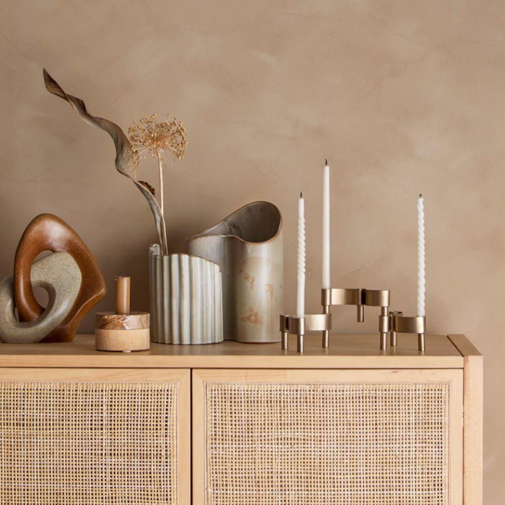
### What's the distance from my viewpoint to the white ceramic vase located at x=184, y=298? No need to be exact.
181 centimeters

### What's the distance from my viewpoint to the white taper candle located at x=325, y=226? No need to be exact.
179 centimeters

### The brown wooden sculpture located at x=54, y=243 and the curved rim vase located at x=247, y=270: distance? No need to be exact.
39 centimeters

### distance camera the brown wooden sculpture located at x=54, y=243
No need to be exact.
187 centimeters

